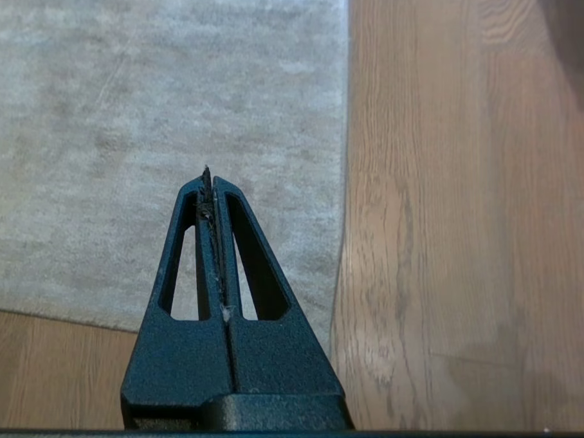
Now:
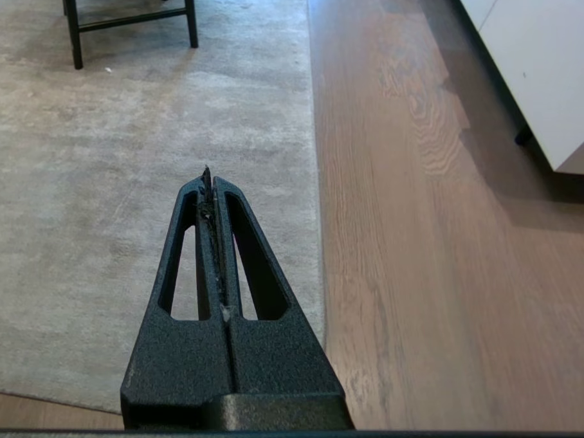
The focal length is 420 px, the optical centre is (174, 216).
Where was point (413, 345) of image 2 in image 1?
[439, 254]
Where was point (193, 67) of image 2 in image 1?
out of view
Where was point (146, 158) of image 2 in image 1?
[136, 24]
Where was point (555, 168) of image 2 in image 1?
out of view
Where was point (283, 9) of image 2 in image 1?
out of view
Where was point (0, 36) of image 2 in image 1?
out of view
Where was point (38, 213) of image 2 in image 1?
[7, 98]
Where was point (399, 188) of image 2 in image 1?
[446, 63]
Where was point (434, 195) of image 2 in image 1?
[488, 72]
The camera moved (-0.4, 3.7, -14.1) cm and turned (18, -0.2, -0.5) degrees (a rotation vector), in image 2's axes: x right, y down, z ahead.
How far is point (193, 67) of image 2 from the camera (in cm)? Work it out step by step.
Same point in image 1: out of view, so can't triangulate
Depth ≈ 136.1 cm
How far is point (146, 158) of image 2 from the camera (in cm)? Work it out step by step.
Same point in image 1: (136, 24)
Lens distortion: small
With the camera's turn undone = (136, 24) rotated by (-18, 0.2, 0.5) degrees = (142, 167)
Parallax in y = 167 − 158 = 9 px, too small to triangulate
Depth ≈ 110.5 cm
